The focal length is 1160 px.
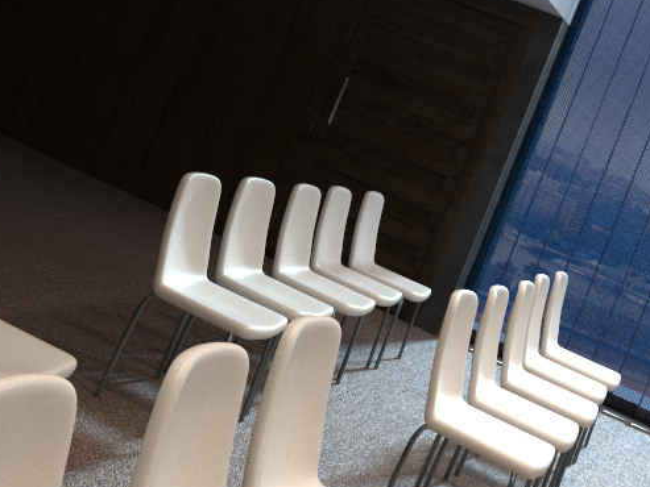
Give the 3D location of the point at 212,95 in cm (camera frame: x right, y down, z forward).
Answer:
(-87, -115, 899)

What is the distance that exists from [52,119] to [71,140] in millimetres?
252

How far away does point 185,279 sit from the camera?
4857 millimetres

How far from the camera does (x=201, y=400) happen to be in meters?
2.42

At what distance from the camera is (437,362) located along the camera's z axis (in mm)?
4269

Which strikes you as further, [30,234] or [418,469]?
[30,234]

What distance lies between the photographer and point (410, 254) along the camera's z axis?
8.53m

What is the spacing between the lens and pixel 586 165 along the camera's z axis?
825 centimetres

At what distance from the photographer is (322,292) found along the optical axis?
5.71 metres

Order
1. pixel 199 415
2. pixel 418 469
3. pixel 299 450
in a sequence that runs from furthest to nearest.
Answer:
pixel 418 469 > pixel 299 450 > pixel 199 415

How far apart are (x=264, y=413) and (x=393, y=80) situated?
6022 mm

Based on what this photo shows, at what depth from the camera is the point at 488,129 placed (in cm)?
827

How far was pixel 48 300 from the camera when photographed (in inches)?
221

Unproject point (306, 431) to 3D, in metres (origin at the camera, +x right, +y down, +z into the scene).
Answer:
(-0.04, 0.47, 3.11)

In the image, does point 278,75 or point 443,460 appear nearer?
point 443,460

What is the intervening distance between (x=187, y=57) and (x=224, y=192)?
1113 mm

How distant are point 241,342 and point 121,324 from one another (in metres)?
0.74

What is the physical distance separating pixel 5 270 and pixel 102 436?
5.93ft

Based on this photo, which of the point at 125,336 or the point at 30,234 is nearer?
the point at 125,336

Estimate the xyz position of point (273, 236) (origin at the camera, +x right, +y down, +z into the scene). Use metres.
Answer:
(-0.38, -0.07, 8.87)

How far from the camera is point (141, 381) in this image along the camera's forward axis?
502 centimetres

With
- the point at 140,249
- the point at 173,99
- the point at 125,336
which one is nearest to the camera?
the point at 125,336

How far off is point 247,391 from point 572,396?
154cm
